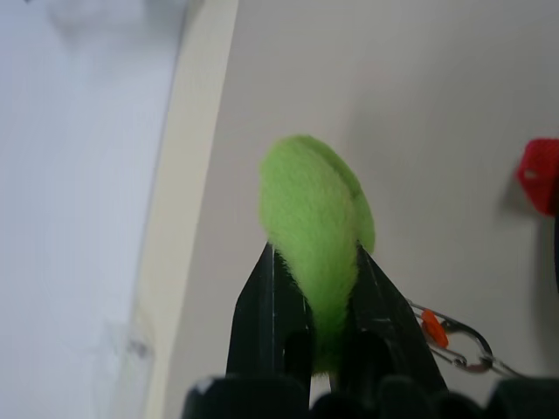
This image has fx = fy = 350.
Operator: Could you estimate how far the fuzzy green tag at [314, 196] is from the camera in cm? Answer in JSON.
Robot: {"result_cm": 7}
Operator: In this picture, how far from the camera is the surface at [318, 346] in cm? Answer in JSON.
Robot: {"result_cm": 6}
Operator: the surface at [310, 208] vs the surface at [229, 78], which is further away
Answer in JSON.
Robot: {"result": "surface at [229, 78]"}
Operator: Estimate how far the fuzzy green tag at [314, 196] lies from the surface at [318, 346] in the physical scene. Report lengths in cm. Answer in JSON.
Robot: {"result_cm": 3}
